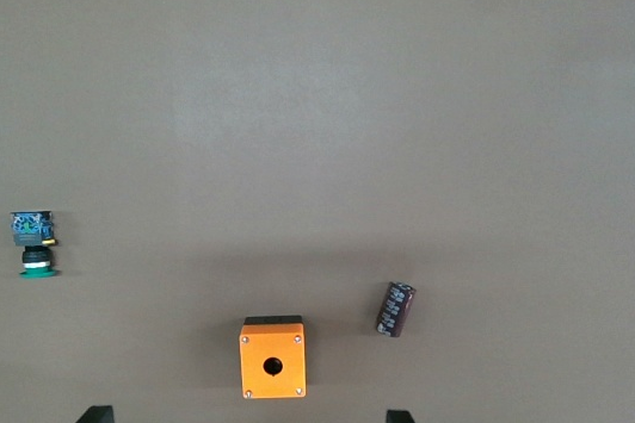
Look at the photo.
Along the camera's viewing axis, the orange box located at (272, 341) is 20.3 inches out.
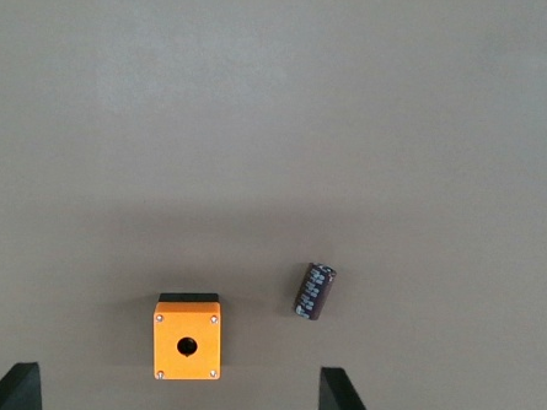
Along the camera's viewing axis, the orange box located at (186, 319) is 20.1 inches out.
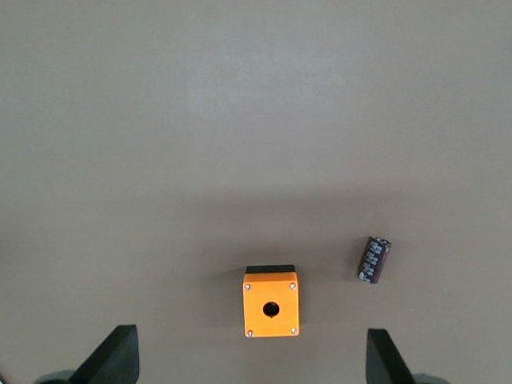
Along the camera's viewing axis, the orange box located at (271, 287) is 20.0 inches out.
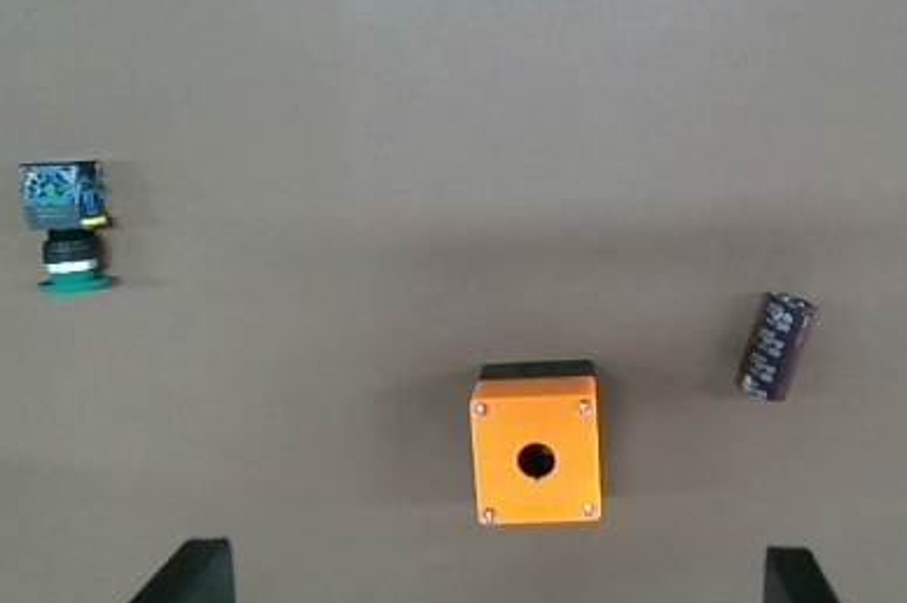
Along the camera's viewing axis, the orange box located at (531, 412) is 20.2 inches out.
